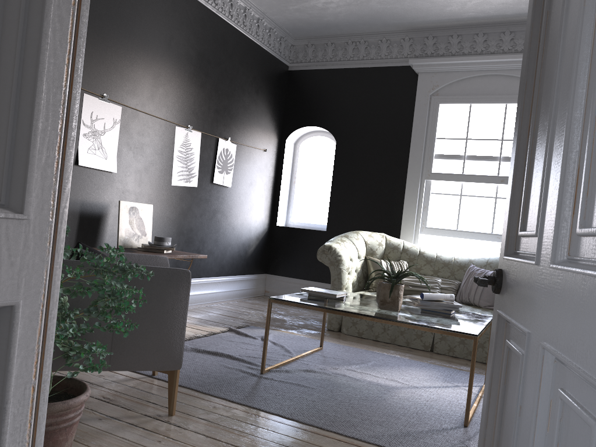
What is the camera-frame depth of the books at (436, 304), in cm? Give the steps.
Edges: (413, 302), (462, 305)
True size across the view ≈ 37.9 cm
Size in pixels = √((462 - 413)² + (305 - 302)²) = 49 px
Focal length ≈ 520 px
Depth = focal length × true size / size in pixels = 520 × 37.9 / 49 = 402.2 cm
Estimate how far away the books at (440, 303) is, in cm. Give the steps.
Edges: (418, 301), (462, 305)
True size across the view ≈ 33.7 cm
Size in pixels = √((462 - 418)² + (305 - 301)²) = 44 px
Depth = focal length × true size / size in pixels = 520 × 33.7 / 44 = 398.3 cm
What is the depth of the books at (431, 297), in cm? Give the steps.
Edges: (408, 295), (455, 298)
True size across the view ≈ 36.2 cm
Size in pixels = √((455 - 408)² + (298 - 295)²) = 47 px
Depth = focal length × true size / size in pixels = 520 × 36.2 / 47 = 400.5 cm
